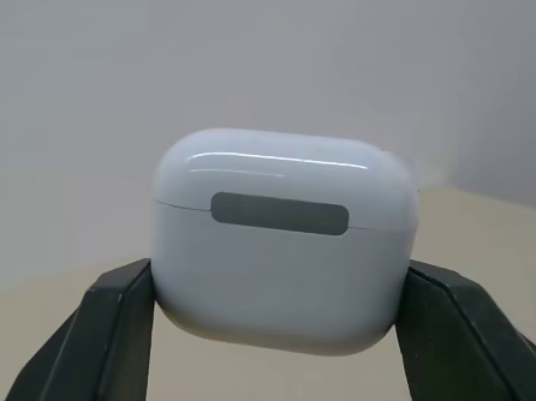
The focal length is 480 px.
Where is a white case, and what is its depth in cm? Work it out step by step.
Pixel: (284, 232)
Edge pixels: (154, 229), (408, 254)
Size in pixels = √((408 - 154)² + (254 - 229)²) = 255 px
Physical size ≈ 4.7 cm
Depth = focal length × physical size / size in pixels = 480 × 4.7 / 255 = 8.8 cm
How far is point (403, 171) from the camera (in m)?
0.085
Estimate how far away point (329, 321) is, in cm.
8.8
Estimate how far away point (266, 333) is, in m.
0.091
